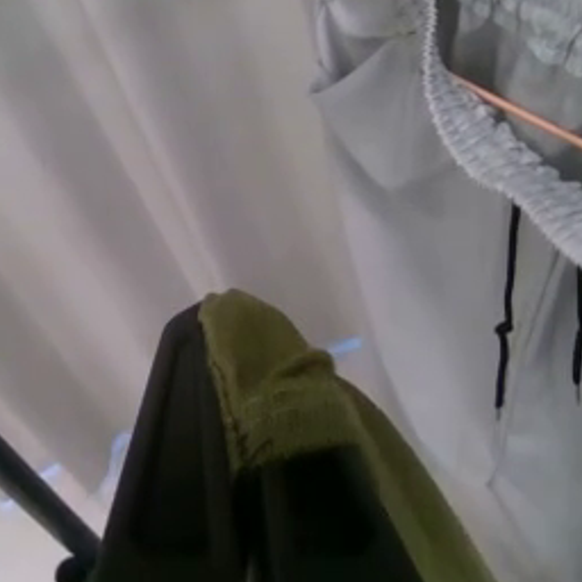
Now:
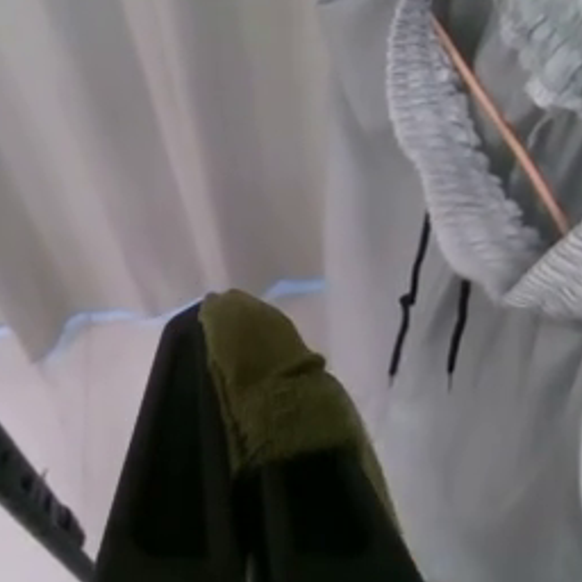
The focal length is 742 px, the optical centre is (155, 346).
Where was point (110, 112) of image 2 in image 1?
[113, 233]
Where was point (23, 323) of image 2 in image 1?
[71, 457]
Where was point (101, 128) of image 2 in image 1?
[107, 250]
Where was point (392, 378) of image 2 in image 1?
[499, 410]
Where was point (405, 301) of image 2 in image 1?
[502, 329]
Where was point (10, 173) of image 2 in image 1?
[29, 315]
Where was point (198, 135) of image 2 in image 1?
[202, 233]
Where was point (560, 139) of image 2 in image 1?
out of view
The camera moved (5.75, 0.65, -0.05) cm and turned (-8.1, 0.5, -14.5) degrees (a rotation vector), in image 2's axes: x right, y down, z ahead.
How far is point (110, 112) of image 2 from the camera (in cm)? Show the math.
In image 1: (113, 233)
Lens distortion: small
With the camera's turn undone = (113, 233) rotated by (8.1, -0.5, 14.5) degrees = (149, 116)
Disparity in x = 149 − 110 = 39 px
Pixels from centre = 149 − 155 = -6 px
Depth = (focal length × move right − pixels from centre × move ahead) ÷ disparity = (742 × 5.75 − (-6) × (-0.05)) ÷ 39 = (4266.5 − 0.3) ÷ 39 = 4266.2 ÷ 39 = 109.4 cm
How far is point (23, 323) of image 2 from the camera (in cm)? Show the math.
In image 1: (71, 457)
Lens distortion: small
With the camera's turn undone = (71, 457) rotated by (8.1, -0.5, 14.5) degrees = (53, 327)
Disparity in x = 53 − 23 = 30 px
Pixels from centre = 53 − 155 = -102 px
Depth = (focal length × move right − pixels from centre × move ahead) ÷ disparity = (742 × 5.75 − (-102) × (-0.05)) ÷ 30 = (4266.5 − 5.1) ÷ 30 = 4261.4 ÷ 30 = 142.0 cm
